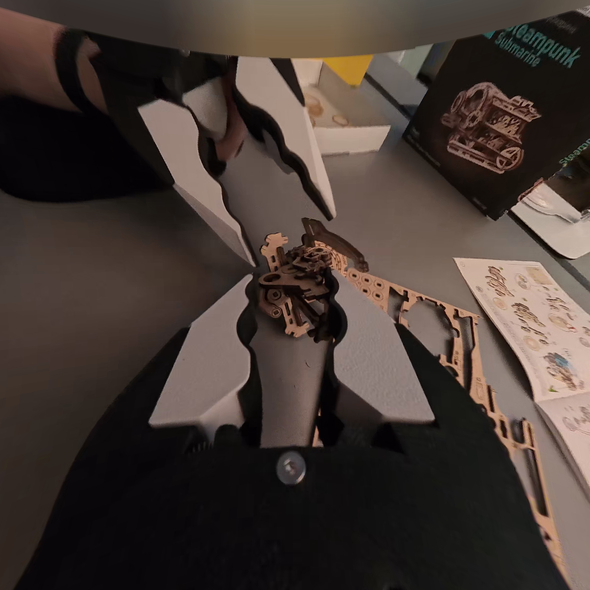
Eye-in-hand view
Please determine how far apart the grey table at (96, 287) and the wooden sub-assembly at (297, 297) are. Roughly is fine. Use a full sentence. distance from the grey table at (96, 287) to the wooden sub-assembly at (297, 297) is roughly 14 centimeters
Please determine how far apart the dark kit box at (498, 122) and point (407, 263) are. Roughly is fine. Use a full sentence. distance from the dark kit box at (498, 122) to point (407, 263) is roughly 22 centimeters
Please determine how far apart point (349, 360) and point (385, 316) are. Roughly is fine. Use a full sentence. distance from point (349, 360) to point (385, 316) is roughly 3 centimeters
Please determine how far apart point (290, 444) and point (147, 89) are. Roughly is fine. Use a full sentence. distance from point (290, 444) to point (147, 89) is roughly 21 centimeters
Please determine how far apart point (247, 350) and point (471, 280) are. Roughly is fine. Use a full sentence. distance from point (247, 350) to point (471, 280) is roughly 28 centimeters
